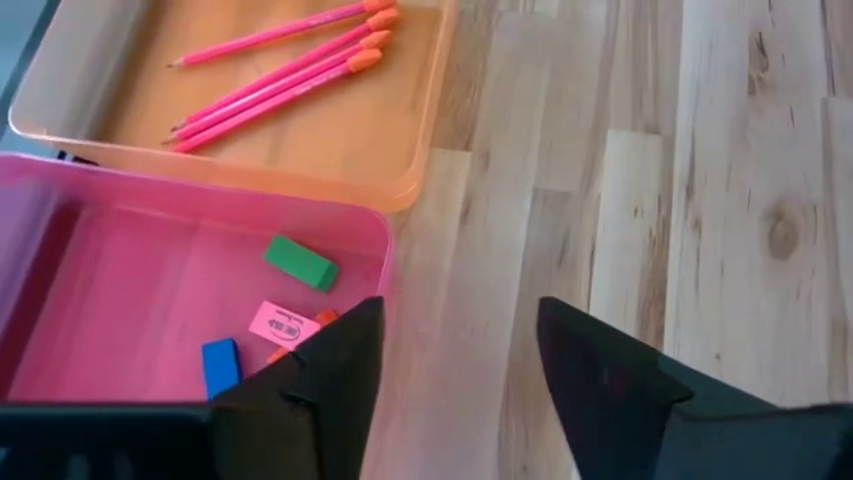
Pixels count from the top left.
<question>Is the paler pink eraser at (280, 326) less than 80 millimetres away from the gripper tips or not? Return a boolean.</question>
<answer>false</answer>
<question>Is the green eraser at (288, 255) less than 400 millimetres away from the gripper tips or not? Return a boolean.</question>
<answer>true</answer>
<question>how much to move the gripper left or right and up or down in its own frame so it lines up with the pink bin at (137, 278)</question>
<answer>left 211 millimetres, down 67 millimetres</answer>
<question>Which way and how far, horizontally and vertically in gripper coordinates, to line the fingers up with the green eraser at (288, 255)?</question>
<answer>left 102 millimetres, down 47 millimetres</answer>
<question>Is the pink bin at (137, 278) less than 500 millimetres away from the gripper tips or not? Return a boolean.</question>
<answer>true</answer>
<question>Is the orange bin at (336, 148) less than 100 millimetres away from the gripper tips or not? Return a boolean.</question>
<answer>false</answer>
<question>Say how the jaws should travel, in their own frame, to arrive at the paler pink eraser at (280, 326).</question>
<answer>left 101 millimetres, down 81 millimetres, forward 133 millimetres</answer>
